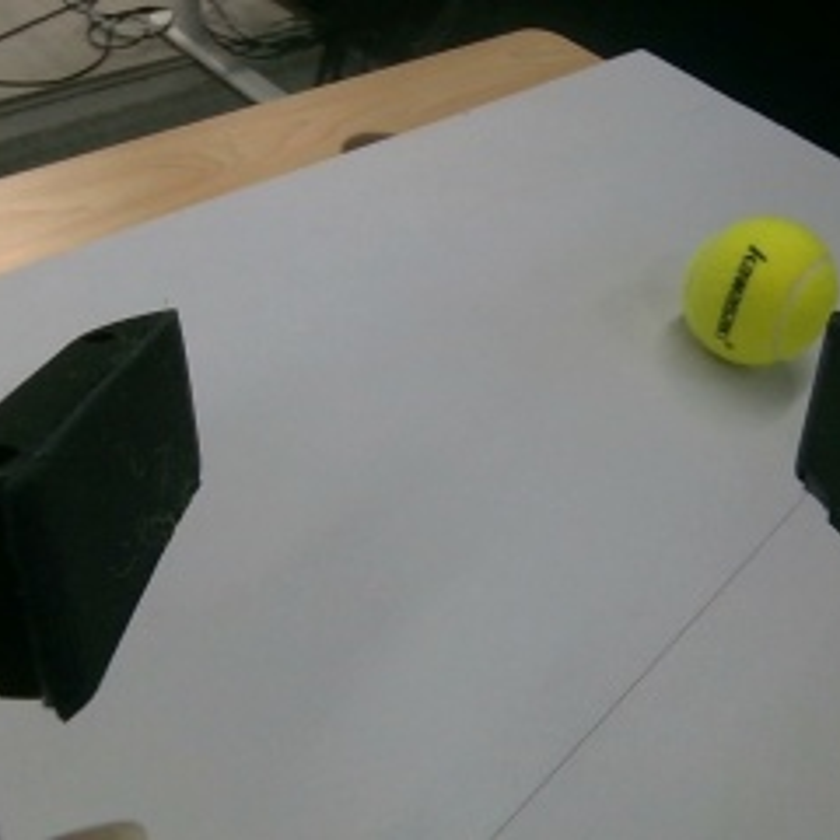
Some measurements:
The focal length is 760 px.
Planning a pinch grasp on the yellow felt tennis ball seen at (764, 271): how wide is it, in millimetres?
62 mm

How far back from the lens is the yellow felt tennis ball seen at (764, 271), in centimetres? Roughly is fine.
32 cm

